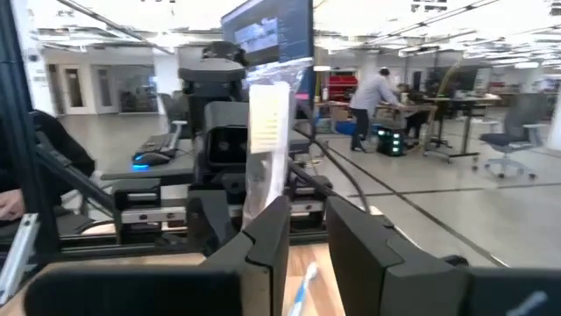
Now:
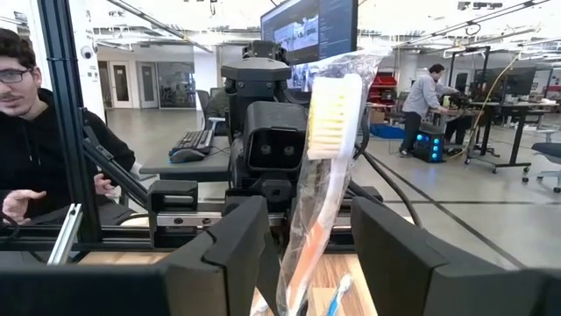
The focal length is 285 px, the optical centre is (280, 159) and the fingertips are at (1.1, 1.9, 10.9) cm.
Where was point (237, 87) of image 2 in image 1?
[194, 88]
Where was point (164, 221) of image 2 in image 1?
[129, 218]
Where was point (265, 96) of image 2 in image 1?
[222, 96]
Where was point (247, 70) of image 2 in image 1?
[203, 72]
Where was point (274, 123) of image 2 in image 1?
[231, 121]
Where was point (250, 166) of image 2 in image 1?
[210, 162]
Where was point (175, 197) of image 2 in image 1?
[139, 195]
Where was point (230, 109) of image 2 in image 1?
[189, 109]
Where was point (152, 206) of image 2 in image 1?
[116, 204]
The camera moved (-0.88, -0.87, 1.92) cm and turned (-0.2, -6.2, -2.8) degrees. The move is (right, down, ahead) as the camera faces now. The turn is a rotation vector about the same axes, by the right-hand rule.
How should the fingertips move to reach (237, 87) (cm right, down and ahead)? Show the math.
Match in image 1: (194, 88)
Lens distortion: small
Without the rotation = (194, 88) rotated by (0.2, 6.2, 2.8) degrees = (230, 85)
Parallax in x = 230 - 237 = -7 px, too small to triangulate
Estimated depth: about 25.4 cm
Right of the camera = (x - centre x) * depth / focal length = (237 - 280) * 25.4 / 285 = -3.8 cm
Down from the camera = (y - centre y) * depth / focal length = (87 - 159) * 25.4 / 285 = -6.4 cm
Offset = (right, down, depth) - fingertips = (-3.8, -6.4, 25.4) - (1.1, 1.9, 10.9) = (-4.9, -8.3, 14.5) cm
Between the fingers? no
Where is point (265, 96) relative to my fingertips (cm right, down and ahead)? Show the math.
Match in image 1: (222, 96)
Lens distortion: small
Without the rotation = (222, 96) rotated by (0.2, 6.2, 2.8) degrees = (257, 94)
Parallax in x = 257 - 265 = -8 px, too small to triangulate
Estimated depth: about 26.1 cm
Right of the camera = (x - centre x) * depth / focal length = (265 - 280) * 26.1 / 285 = -1.4 cm
Down from the camera = (y - centre y) * depth / focal length = (96 - 159) * 26.1 / 285 = -5.8 cm
Offset = (right, down, depth) - fingertips = (-1.4, -5.8, 26.1) - (1.1, 1.9, 10.9) = (-2.5, -7.7, 15.2) cm
Between the fingers? no
